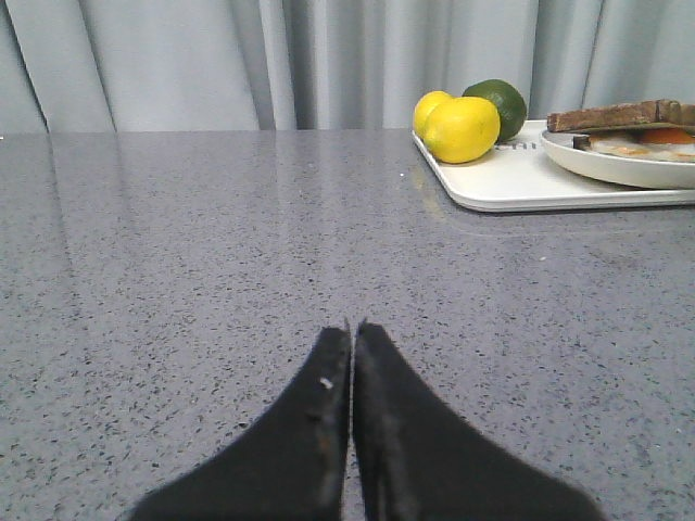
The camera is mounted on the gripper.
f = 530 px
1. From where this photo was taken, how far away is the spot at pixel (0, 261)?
I'd estimate 36.3 cm.
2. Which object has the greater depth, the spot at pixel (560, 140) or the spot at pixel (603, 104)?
The spot at pixel (603, 104) is further.
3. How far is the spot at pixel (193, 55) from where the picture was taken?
Roughly 66.6 cm from the viewpoint.
